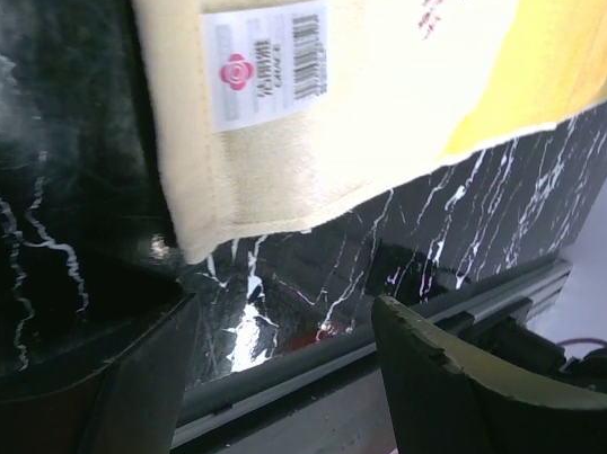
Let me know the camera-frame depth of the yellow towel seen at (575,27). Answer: 27.8cm.
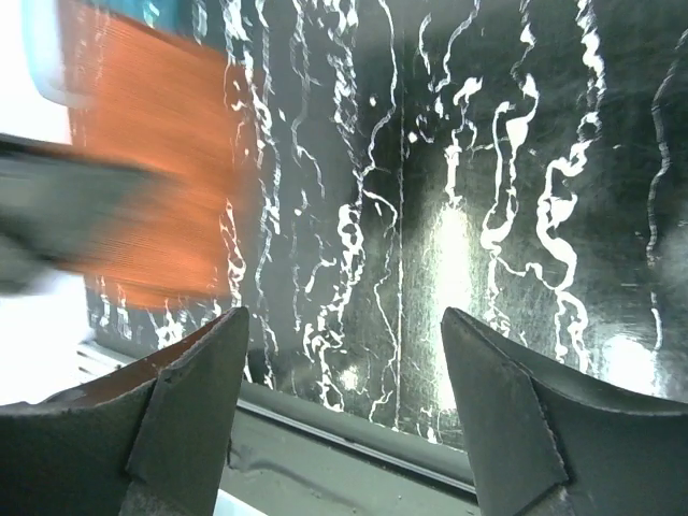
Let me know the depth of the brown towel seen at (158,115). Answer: 21.8cm.
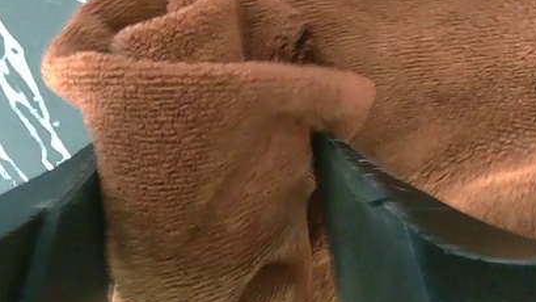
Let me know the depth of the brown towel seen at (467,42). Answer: 12.3cm.
